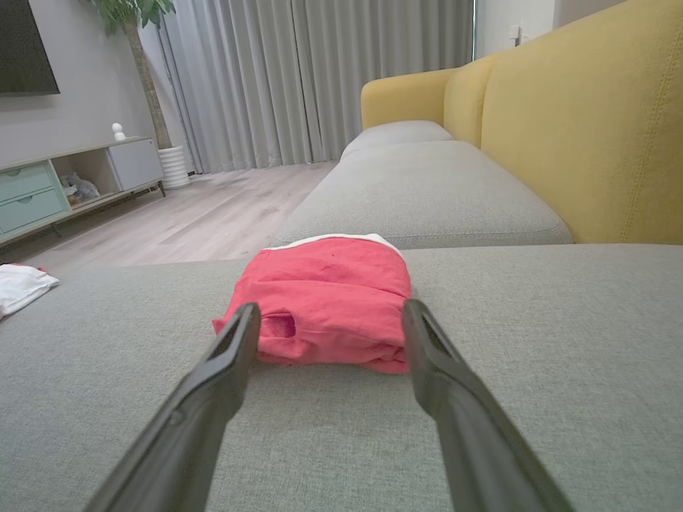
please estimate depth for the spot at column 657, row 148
50 cm
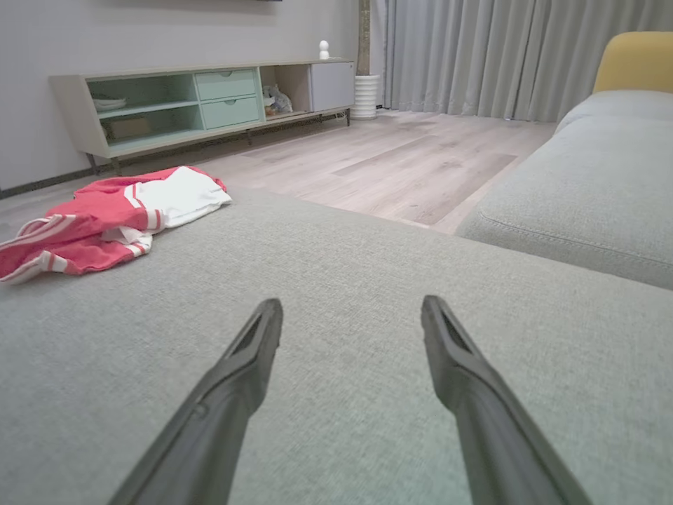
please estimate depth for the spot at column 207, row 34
226 cm
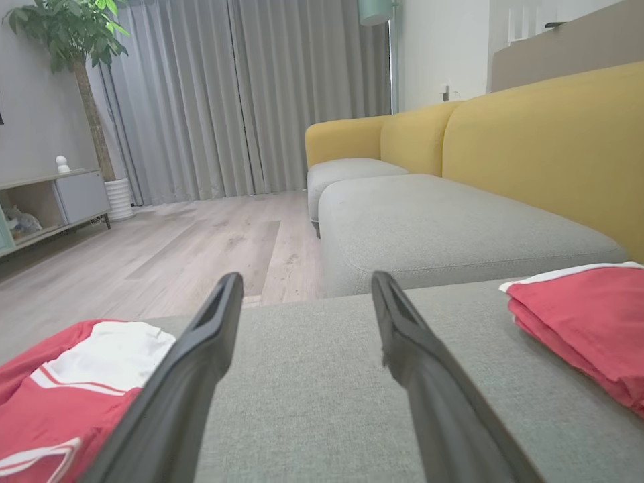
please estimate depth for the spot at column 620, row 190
69 cm
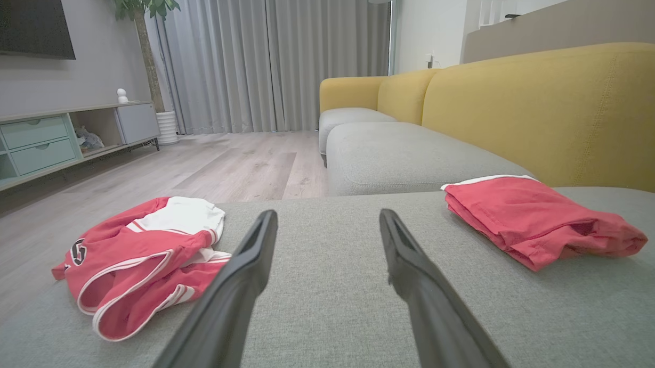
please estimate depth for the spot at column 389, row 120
188 cm
